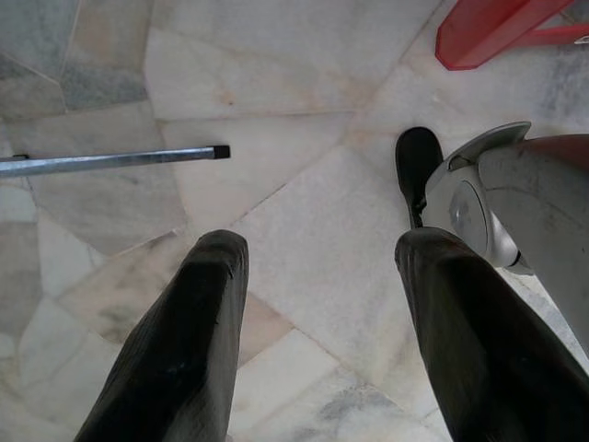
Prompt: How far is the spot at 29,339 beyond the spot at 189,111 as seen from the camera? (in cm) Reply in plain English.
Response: Around 19.6 centimetres, I think.

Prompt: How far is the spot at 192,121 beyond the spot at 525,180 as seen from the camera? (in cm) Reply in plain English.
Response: Around 44.0 centimetres, I think.

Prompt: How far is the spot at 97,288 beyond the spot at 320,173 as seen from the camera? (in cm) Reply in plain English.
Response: Around 12.3 centimetres, I think.

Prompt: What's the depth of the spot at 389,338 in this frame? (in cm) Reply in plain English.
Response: Estimated at 67.5 centimetres.

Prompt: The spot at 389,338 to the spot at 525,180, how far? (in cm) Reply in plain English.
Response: roughly 53.4 centimetres

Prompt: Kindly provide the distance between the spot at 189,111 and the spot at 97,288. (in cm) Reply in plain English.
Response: About 41.3 centimetres.

